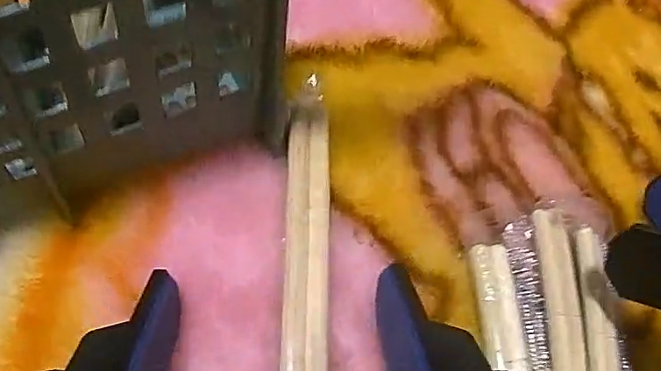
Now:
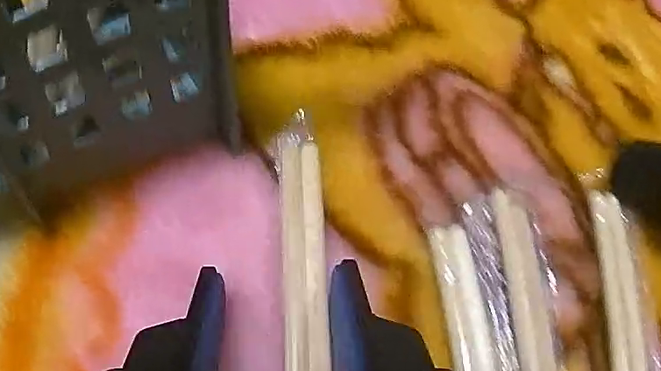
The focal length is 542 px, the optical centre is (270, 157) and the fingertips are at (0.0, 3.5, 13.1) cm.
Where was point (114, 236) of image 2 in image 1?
[143, 233]
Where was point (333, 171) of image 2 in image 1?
[374, 180]
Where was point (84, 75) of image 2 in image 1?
[132, 60]
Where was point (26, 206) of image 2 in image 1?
[54, 194]
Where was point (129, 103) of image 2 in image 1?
[170, 94]
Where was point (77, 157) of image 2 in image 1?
[112, 147]
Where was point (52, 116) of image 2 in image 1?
[91, 101]
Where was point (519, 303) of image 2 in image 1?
[556, 324]
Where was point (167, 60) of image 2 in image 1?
[215, 53]
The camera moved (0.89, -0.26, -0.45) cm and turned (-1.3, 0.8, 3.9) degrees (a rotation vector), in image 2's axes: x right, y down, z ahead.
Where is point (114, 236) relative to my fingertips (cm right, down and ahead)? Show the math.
Same point in image 1: (143, 233)
Lens distortion: too large to triangulate
Estimated depth ≈ 13.8 cm
Right of the camera ≈ -4.1 cm
Down from the camera ≈ 2.1 cm
Offset = (right, down, depth) - fingertips = (-4.1, 2.1, 13.8) - (0.0, 3.5, 13.1) = (-4.1, -1.4, 0.7) cm
Between the fingers? maybe
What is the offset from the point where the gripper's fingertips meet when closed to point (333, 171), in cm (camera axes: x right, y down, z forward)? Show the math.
Same point in image 1: (374, 180)
Lens distortion: small
Without the rotation = (374, 180) rotated by (1.3, -0.8, -3.9) degrees = (367, 161)
Disparity in x = 367 - 333 = 34 px
Pixels from centre = 367 - 270 = 97 px
Depth = (focal length × move right - pixels from centre × move ahead) / disparity = (542 × 0.89 - 97 × (-0.45)) / 34 = (482.38 - (-43.65)) / 34 = 526.03 / 34 = 15.5 cm
Right of the camera = (x - centre x) × depth / focal length = (333 - 270) × 15.5 / 542 = 1.8 cm
Down from the camera = (y - centre y) × depth / focal length = (171 - 157) × 15.5 / 542 = 0.4 cm
Offset = (right, down, depth) - fingertips = (1.8, 0.4, 15.5) - (0.0, 3.5, 13.1) = (1.8, -3.1, 2.4) cm
Between the fingers? no
